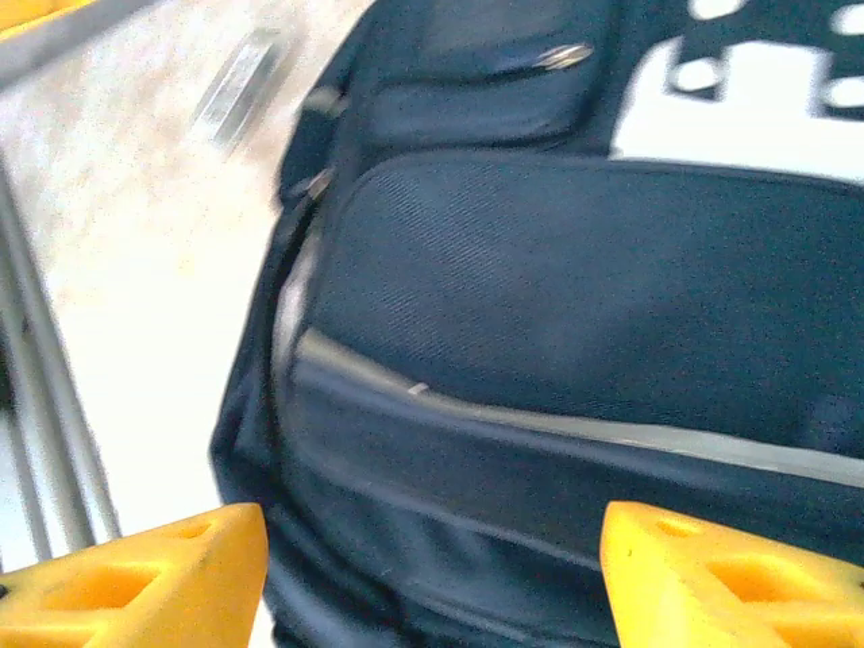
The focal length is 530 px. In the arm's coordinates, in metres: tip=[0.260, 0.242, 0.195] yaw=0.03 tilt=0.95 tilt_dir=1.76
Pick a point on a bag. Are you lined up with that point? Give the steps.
Bag: pixel (542, 307)
Going straight down, the gripper lands at: (499, 569)
Gap right in the picture ≈ 0.025 m
Gap up in the picture ≈ 0.096 m
Picture right, in the arm's axes = (cos(yaw), sin(yaw)) = (cos(0.03), sin(0.03)) = (1.000, 0.030)
Picture up, in the arm's axes = (-sin(yaw), cos(yaw)) = (-0.030, 1.000)
Move = gap right * picture right + gap up * picture up = 0.025 * (1.000, 0.030) + 0.096 * (-0.030, 1.000) = (0.022, 0.097) m
Goal = tip + move = (0.260, 0.242) + (0.022, 0.097) = (0.282, 0.339) m
Distance to move = sqrt(0.022^2 + 0.097^2) = 0.099 m
Lined up (within 0.02 m)? 0.099 >= 0.02, so no
